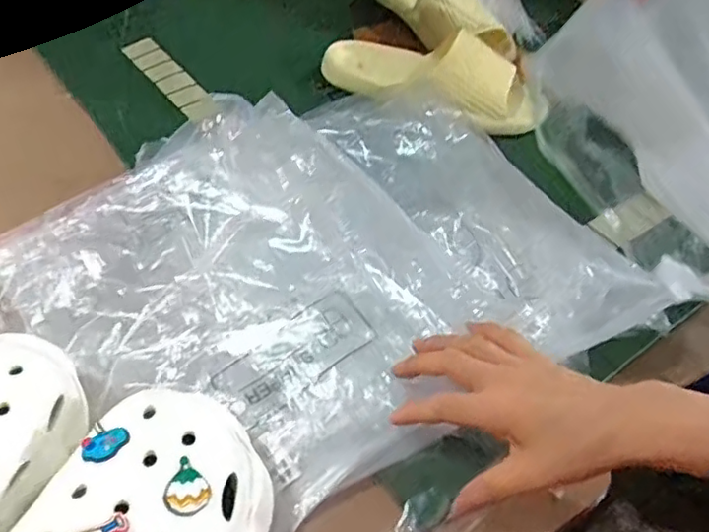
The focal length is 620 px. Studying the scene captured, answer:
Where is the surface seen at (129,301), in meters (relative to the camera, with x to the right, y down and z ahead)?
(-0.177, 0.028, 0.486)

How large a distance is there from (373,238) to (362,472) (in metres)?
0.18

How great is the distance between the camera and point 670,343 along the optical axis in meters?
0.50

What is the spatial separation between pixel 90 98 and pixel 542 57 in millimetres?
491

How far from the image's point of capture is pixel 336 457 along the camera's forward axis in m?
0.41

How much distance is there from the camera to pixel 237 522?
0.34 meters

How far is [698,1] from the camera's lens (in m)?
0.63

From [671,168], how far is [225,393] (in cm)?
46.9

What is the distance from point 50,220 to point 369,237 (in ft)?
0.88

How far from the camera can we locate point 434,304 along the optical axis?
1.521 feet

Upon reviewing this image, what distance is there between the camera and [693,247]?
567 millimetres

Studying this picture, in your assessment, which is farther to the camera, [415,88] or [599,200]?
[415,88]

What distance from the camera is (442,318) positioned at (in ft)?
1.50

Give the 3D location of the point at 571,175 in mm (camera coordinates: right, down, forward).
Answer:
(188, -78, 534)

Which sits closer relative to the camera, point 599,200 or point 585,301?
point 585,301

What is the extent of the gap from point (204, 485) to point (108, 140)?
0.45 meters

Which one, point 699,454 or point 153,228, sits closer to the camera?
point 699,454

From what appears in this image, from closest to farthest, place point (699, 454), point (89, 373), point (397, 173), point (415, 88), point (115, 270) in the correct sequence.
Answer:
point (699, 454)
point (89, 373)
point (115, 270)
point (397, 173)
point (415, 88)

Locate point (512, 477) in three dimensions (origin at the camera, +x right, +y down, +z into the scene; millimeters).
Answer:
(94, 125, 366)

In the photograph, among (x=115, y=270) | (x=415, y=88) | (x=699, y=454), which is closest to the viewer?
(x=699, y=454)

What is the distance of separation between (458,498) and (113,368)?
0.26m

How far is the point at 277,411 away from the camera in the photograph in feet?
1.44

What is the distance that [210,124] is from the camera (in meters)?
0.54
